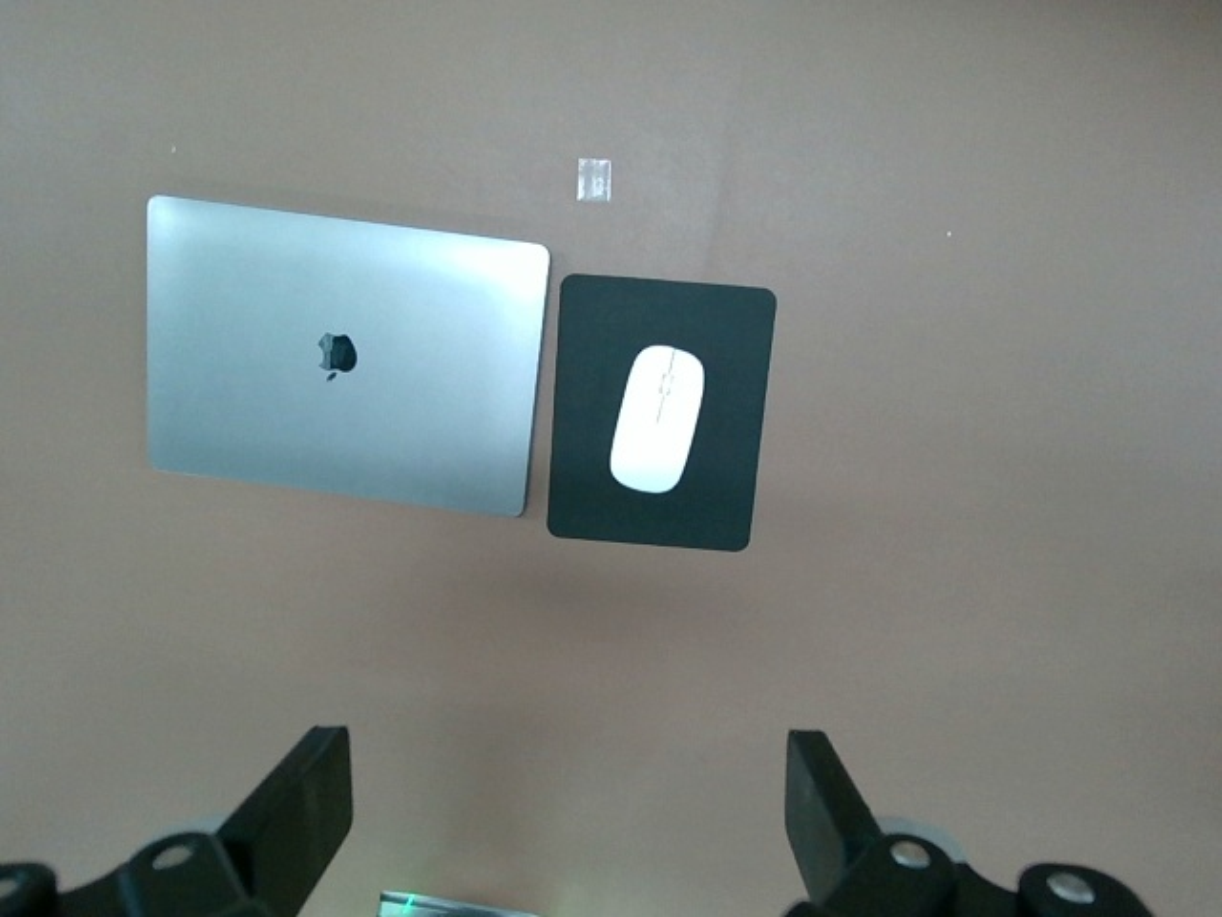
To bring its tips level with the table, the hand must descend 426 millimeters.
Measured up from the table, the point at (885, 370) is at 0 millimeters.
